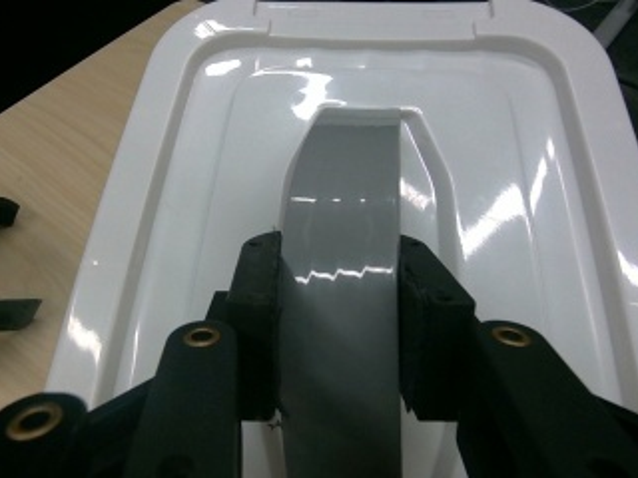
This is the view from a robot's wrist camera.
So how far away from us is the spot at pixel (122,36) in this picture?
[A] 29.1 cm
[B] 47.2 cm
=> [B] 47.2 cm
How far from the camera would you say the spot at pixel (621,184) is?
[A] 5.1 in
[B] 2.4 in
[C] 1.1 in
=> [A] 5.1 in
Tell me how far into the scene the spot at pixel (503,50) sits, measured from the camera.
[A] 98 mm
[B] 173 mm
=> [B] 173 mm
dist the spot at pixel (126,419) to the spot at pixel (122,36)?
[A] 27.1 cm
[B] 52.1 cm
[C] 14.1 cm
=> [B] 52.1 cm
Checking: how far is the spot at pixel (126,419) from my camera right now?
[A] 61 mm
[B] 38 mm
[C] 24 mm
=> [A] 61 mm
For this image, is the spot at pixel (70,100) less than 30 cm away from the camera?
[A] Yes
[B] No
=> [B] No
